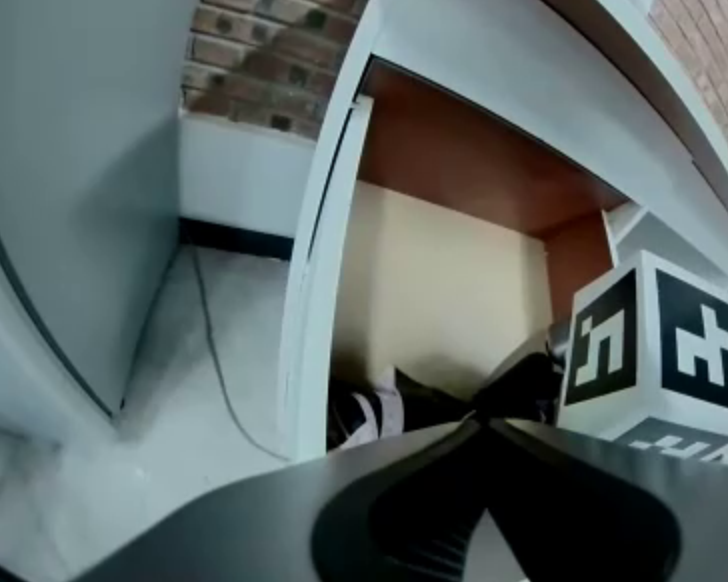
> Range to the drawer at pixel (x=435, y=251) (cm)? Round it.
30 centimetres
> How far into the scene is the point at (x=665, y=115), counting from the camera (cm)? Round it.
14 centimetres
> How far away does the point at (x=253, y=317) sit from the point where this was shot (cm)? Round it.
79 centimetres
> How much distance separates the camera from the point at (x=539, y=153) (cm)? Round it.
22 centimetres
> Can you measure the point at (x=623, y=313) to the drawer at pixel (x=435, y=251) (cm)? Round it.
21 centimetres
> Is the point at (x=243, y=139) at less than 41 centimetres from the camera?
no
